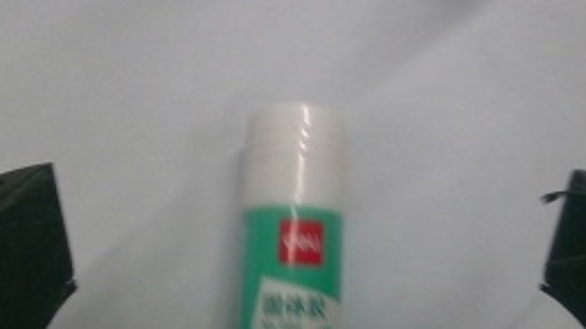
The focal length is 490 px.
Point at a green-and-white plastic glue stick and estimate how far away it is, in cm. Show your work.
Position in the image: (289, 321)
Opposite edges: (241, 301), (340, 304)
Size in the image = √((340 - 241)² + (304 - 301)²) = 99 px
Physical size ≈ 2.2 cm
Distance = focal length · physical size / size in the image = 490 · 2.2 / 99 = 10.9 cm
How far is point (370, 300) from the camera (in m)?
0.135
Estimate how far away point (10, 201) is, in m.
0.070
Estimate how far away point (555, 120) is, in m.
0.154
